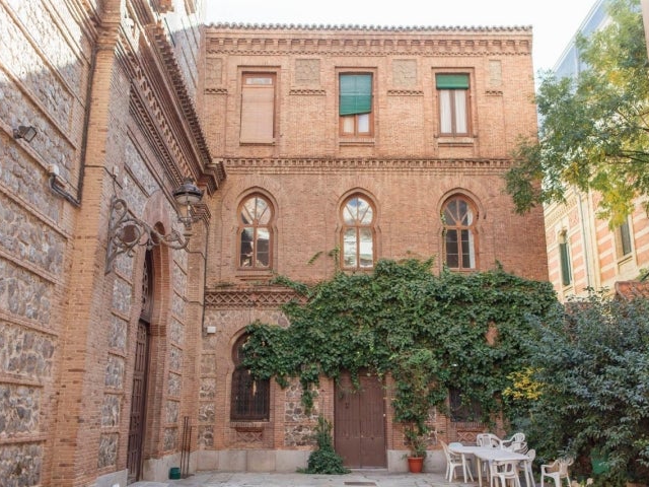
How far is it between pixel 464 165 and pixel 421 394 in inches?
236

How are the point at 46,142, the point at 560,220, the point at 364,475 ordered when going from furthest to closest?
the point at 560,220, the point at 364,475, the point at 46,142

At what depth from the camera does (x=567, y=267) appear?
1020 inches

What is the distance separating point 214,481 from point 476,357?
655cm

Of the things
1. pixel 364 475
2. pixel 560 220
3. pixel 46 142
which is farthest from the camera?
pixel 560 220

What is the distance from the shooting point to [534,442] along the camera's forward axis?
548 inches

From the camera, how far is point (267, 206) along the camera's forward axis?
1739 cm

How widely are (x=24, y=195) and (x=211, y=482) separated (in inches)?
330

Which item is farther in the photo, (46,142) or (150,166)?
(150,166)

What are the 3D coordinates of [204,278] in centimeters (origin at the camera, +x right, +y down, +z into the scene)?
(-296, 86, 1638)

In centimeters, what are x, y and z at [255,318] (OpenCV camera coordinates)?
(-171, 183, 1634)

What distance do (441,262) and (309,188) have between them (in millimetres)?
3877

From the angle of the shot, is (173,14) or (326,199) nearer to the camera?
(173,14)

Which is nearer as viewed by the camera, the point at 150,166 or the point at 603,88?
the point at 150,166

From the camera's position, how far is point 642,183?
51.1ft

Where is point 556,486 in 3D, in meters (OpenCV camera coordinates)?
(3.34, 3.50, 9.64)

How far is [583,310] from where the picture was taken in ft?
32.7

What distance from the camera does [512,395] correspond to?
15.5 m

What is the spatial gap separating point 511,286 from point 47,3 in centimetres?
1252

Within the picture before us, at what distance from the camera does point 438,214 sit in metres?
17.1

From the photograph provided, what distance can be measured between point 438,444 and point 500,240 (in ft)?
17.4

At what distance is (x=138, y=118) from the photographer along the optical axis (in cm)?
1055

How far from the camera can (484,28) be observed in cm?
1821
